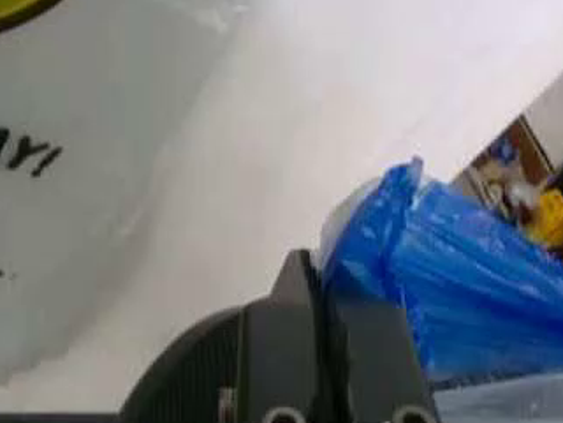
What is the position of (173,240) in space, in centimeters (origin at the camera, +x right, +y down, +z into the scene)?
(-7.7, 1.6, 40.0)

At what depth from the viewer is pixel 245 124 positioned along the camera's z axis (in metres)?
0.36

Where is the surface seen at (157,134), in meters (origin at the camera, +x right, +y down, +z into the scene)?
(-0.063, -0.028, 0.287)

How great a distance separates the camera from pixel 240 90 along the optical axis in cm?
33.6

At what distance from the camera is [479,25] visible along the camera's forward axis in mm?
411

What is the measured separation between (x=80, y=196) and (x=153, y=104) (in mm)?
50

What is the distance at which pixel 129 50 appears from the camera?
250mm

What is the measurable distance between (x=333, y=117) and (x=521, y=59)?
0.17m

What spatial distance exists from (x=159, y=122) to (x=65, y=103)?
0.164ft

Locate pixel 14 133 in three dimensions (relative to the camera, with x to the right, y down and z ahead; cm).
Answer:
(-11.3, -2.5, 24.0)

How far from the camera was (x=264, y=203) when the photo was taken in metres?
0.43

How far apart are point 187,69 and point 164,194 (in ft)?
0.34

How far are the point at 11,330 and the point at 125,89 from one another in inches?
4.65

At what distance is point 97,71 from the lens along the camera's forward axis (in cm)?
24.7

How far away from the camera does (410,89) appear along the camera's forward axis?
420 millimetres

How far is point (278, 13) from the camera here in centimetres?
31.3

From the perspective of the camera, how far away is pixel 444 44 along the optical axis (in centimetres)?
40.6

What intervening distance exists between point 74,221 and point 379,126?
0.23m
